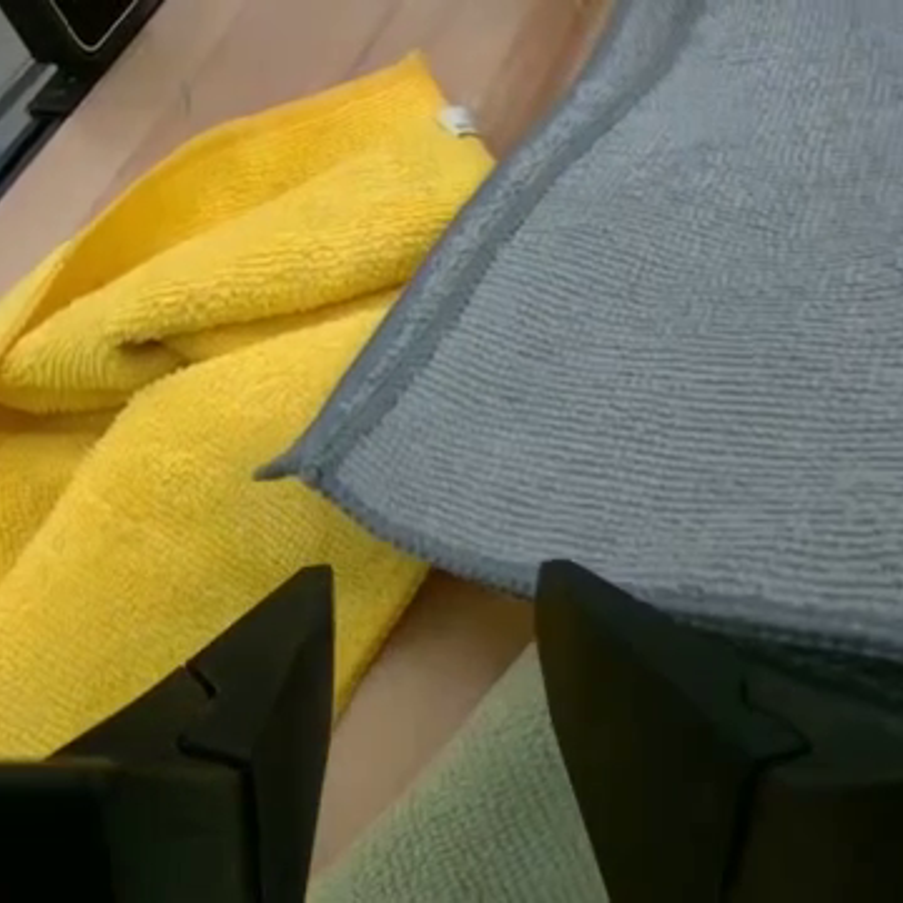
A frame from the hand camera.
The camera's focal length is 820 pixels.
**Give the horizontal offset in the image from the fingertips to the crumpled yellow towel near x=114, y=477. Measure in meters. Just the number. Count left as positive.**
0.061

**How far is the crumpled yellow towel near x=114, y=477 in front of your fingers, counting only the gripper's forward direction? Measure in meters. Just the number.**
0.060

